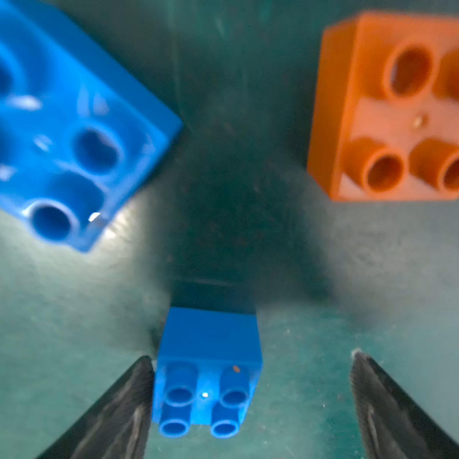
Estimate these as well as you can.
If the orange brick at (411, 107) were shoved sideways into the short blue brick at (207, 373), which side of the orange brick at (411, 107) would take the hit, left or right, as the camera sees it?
left

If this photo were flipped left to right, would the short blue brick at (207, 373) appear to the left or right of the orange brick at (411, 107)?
right

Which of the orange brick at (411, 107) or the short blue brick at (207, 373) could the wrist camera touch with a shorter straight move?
the orange brick

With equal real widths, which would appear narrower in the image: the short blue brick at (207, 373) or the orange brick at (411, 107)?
the short blue brick

